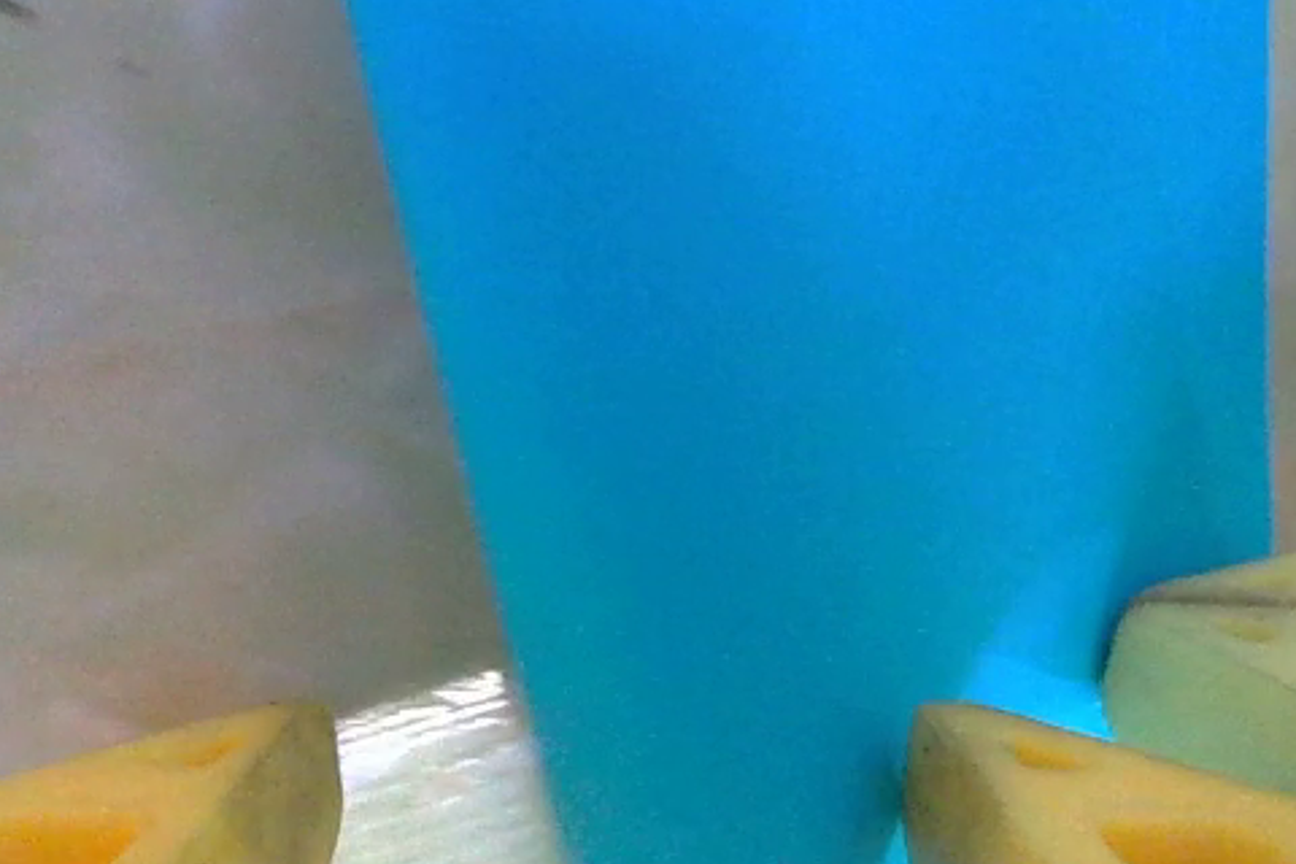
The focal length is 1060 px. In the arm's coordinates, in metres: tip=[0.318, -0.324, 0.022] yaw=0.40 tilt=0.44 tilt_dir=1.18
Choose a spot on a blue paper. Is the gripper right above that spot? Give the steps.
Blue paper: at (816, 109)
Where the gripper would land: (610, 680)
Offset right in the picture ~ 0.018 m
Offset up in the picture ~ 0.051 m
Picture right, in the arm's axes = (cos(yaw), sin(yaw)) = (cos(0.40), sin(0.40)) = (0.921, 0.389)
Picture up, in the arm's axes = (-sin(yaw), cos(yaw)) = (-0.389, 0.921)
Move = offset right * picture right + offset up * picture up = 0.018 * (0.921, 0.389) + 0.051 * (-0.389, 0.921) = (-0.003, 0.054) m
New position = tip + move = (0.318, -0.324) + (-0.003, 0.054) = (0.315, -0.270) m
Length of the move = sqrt((-0.003)**2 + 0.054**2) = 0.054 m
Lined up (within 0.02 m)? 0.054 >= 0.02, so no
